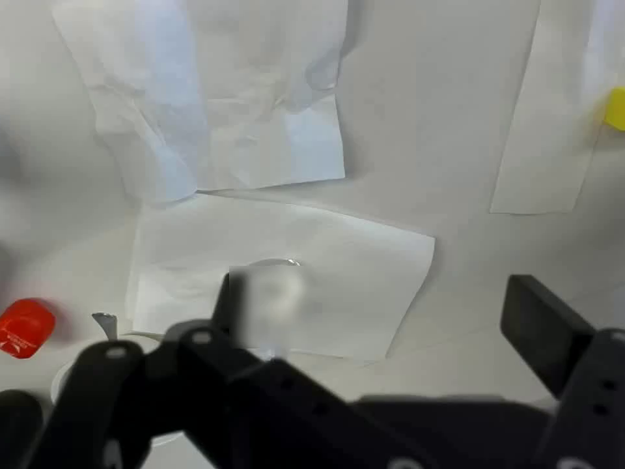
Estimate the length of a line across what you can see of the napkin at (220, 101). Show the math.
Real size: about 20.0 cm
Opposite edges: (92, 101), (334, 101)
Size in the image = 334 - 92 = 242 px
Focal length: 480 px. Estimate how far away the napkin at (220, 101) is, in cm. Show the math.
Distance = focal length * real size / size in the image = 480 * 20.0 / 242 = 39.7 cm
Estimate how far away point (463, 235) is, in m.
0.47
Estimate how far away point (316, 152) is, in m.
0.40
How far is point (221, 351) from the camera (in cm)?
11.0
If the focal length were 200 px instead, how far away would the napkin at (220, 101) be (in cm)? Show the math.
Distance = focal length * real size / size in the image = 200 * 20.0 / 242 = 16.5 cm
